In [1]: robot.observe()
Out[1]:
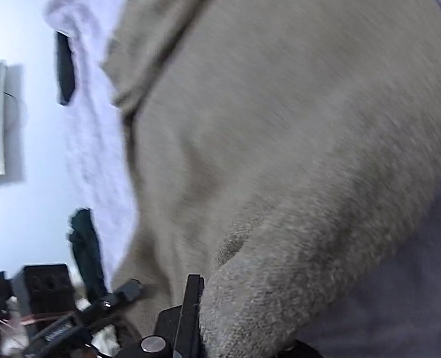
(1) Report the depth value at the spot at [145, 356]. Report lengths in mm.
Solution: 72 mm
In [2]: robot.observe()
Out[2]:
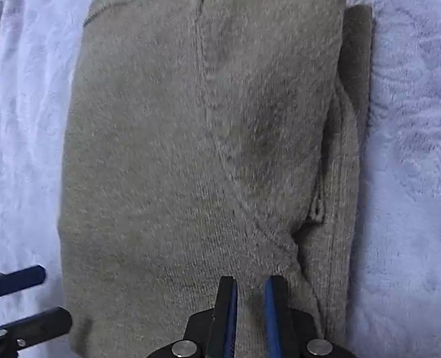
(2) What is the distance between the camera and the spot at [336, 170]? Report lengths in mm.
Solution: 136 mm
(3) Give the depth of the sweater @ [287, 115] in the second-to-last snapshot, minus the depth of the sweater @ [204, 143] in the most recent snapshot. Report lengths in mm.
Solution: 23 mm
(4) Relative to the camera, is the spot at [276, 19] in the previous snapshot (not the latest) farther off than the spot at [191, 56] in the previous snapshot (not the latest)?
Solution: No
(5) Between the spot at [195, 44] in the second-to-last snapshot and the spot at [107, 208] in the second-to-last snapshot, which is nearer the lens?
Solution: The spot at [195, 44] in the second-to-last snapshot
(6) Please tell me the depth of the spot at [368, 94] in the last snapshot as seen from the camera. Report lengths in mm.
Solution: 157 mm
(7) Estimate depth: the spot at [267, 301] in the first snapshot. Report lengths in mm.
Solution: 80 mm
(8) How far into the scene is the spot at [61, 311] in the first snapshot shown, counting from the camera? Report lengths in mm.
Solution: 348 mm
